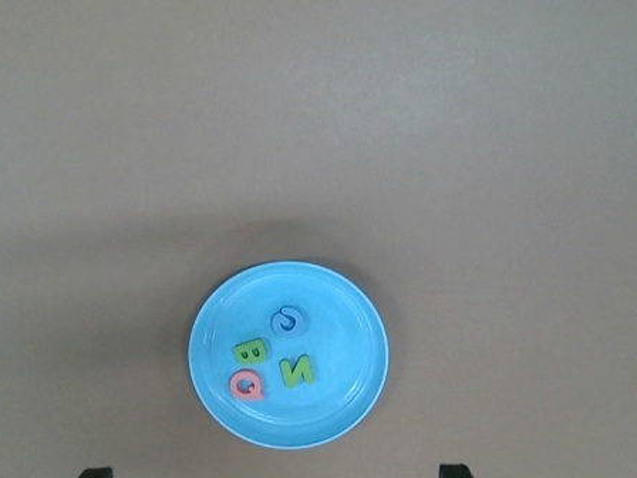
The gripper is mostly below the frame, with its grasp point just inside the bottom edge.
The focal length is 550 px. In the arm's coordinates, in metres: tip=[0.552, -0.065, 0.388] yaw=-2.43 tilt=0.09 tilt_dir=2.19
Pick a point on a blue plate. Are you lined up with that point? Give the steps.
Blue plate: pixel (289, 344)
Where the gripper would land: (301, 254)
Gap right in the image ≈ -0.014 m
Gap up in the image ≈ -0.093 m
Image right, in the arm's axes = (cos(yaw), sin(yaw)) = (cos(-2.43), sin(-2.43)) = (-0.757, -0.653)
Image up, in the arm's axes = (-sin(yaw), cos(yaw)) = (0.653, -0.757)
Move = gap right · image right + gap up · image up = -0.014 · (-0.757, -0.653) + (-0.093) · (0.653, -0.757) = (-0.050, 0.080) m
Goal = tip + move = (0.552, -0.065) + (-0.050, 0.080) = (0.502, 0.015) m
Distance to move = √((-0.050)² + 0.080²) = 0.094 m
Lined up (within 0.02 m)? 0.094 ≥ 0.02, so no
